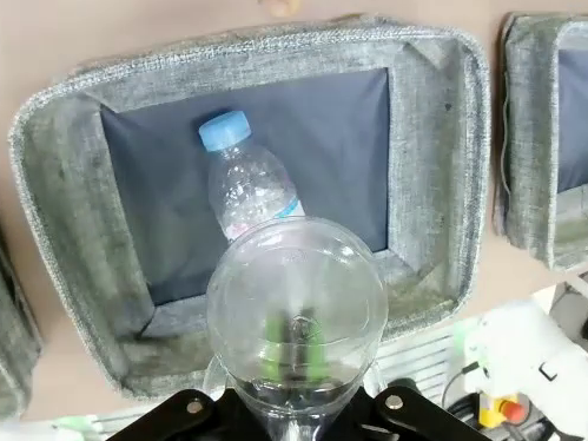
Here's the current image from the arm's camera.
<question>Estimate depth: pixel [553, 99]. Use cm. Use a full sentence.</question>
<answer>The distance from the camera to pixel [553, 99] is 27.7 centimetres.</answer>
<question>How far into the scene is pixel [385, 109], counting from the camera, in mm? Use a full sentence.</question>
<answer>The estimated depth of pixel [385, 109] from the camera is 313 millimetres.</answer>
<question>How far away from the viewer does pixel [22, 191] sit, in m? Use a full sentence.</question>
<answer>From the lens, pixel [22, 191] is about 0.189 metres away.</answer>
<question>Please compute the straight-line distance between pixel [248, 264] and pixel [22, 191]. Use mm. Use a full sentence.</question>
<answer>In the real scene, pixel [248, 264] and pixel [22, 191] are separated by 149 millimetres, point to point.</answer>
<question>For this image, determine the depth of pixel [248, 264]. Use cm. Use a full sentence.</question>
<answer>In this image, the depth of pixel [248, 264] is roughly 11.5 centimetres.</answer>
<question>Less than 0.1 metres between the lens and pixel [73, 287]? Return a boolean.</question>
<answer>false</answer>
